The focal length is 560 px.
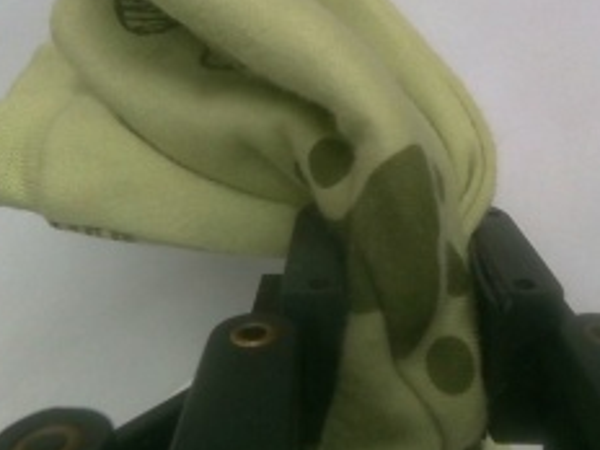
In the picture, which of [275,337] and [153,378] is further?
[153,378]

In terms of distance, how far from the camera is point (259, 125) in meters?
0.091

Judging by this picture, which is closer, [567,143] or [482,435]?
[482,435]

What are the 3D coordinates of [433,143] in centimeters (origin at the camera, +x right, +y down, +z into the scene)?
(2.2, -1.3, 8.9)

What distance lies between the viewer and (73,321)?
22.1 cm

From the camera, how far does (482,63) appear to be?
282mm

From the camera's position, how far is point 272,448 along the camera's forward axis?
5.5 centimetres

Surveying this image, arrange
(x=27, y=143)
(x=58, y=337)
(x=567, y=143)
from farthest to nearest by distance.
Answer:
(x=567, y=143), (x=58, y=337), (x=27, y=143)

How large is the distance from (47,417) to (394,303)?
0.152 ft

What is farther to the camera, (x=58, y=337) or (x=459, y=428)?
(x=58, y=337)

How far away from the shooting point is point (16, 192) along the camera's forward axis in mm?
102

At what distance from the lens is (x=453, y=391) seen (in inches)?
3.19

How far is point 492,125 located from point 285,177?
0.209 meters

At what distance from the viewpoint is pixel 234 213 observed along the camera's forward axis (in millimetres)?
105

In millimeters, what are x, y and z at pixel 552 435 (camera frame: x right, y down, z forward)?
(34, 28, 73)

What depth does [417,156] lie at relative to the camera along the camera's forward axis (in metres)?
0.080

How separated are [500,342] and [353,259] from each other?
0.080 ft

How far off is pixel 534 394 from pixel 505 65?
0.805 ft

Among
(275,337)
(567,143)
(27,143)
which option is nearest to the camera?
(275,337)

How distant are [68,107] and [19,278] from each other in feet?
0.460

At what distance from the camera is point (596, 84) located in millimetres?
295

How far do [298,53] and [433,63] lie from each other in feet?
0.090

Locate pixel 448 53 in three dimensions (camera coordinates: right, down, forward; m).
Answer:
(0.076, -0.088, 0.279)
